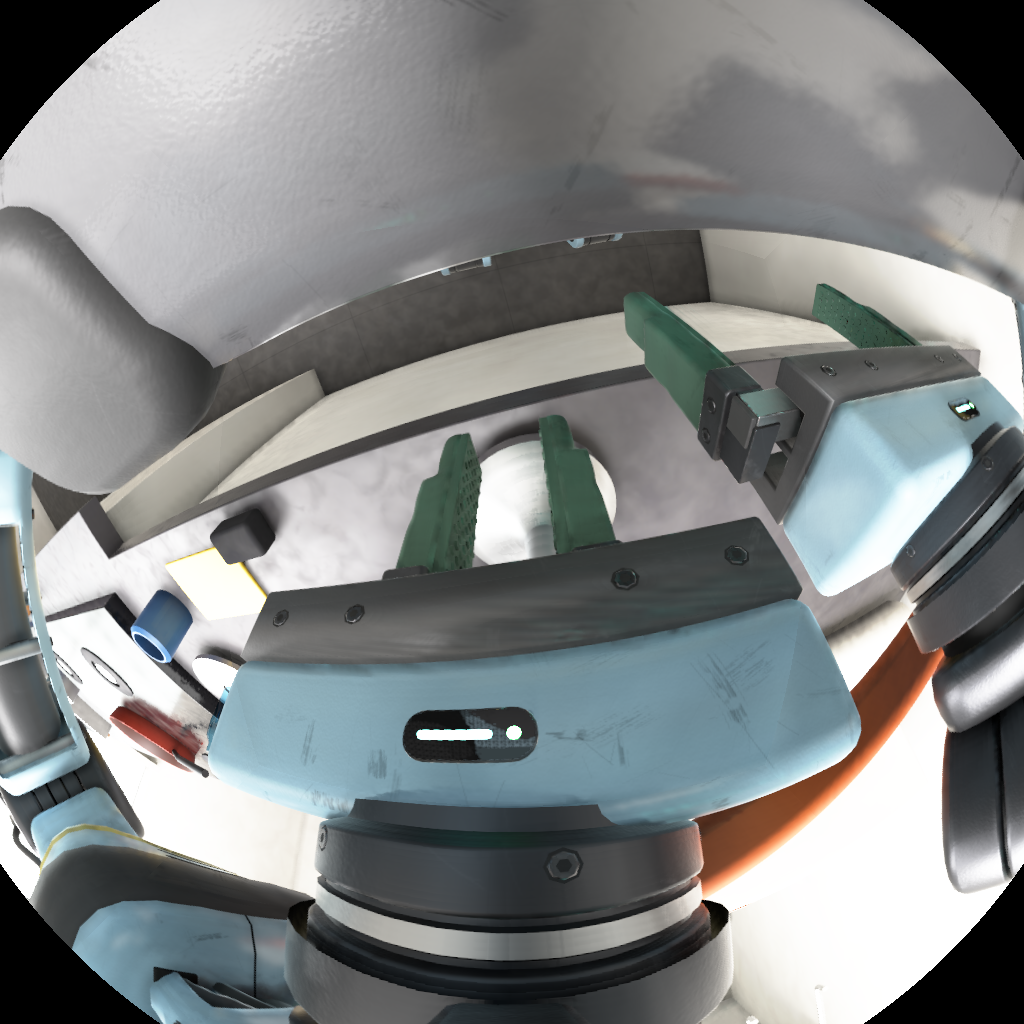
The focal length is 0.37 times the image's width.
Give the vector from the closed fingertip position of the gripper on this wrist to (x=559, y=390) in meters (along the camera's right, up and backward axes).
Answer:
(0.034, 0.057, -0.098)

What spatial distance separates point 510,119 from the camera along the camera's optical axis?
0.052ft

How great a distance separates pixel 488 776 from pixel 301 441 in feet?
2.261

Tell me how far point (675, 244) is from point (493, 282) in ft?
1.886

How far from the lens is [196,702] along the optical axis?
414 mm

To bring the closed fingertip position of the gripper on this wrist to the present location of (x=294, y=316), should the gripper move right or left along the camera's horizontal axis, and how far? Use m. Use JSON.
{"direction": "left", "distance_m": 0.021}

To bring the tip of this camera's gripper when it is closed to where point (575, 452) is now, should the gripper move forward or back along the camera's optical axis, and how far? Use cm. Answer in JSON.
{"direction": "back", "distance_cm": 3.5}

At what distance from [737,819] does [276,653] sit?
13.2 centimetres

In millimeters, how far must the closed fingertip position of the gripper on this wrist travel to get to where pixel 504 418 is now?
100

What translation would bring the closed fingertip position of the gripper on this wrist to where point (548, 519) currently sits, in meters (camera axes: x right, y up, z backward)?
(0.023, -0.031, -0.076)

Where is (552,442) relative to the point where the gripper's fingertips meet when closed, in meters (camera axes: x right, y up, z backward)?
(0.015, -0.003, 0.026)

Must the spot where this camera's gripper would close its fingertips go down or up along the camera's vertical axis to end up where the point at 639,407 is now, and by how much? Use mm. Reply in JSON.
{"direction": "up", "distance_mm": 46}

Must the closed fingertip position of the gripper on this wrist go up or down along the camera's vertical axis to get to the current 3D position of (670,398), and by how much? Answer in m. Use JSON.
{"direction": "up", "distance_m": 0.053}

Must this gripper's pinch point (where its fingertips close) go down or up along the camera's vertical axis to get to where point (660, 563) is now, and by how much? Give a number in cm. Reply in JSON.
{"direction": "down", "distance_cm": 3.6}

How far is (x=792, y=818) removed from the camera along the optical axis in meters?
0.063

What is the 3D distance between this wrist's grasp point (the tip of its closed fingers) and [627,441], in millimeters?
138

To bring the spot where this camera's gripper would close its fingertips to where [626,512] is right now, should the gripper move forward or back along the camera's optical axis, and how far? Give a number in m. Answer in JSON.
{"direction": "forward", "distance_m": 0.141}

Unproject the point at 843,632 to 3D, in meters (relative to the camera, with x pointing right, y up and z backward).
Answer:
(0.544, -0.198, -0.421)

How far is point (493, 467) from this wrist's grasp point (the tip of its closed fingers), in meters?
0.079

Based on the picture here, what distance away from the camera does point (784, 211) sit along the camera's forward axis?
0.023 metres
